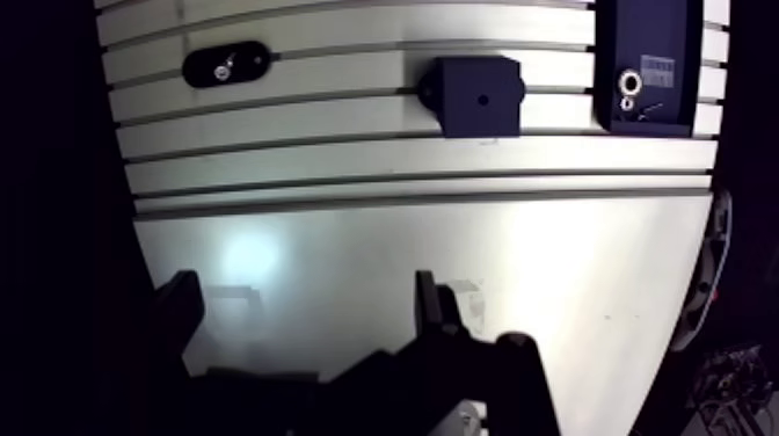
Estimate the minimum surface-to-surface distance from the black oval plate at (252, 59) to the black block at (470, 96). Around 6.3 in.
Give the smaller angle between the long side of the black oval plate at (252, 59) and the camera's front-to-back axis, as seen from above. Around 86°.
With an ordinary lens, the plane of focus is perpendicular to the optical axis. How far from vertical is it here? Around 67°.
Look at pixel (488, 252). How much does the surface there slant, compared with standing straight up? Around 90°.
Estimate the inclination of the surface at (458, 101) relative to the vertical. Around 89°.
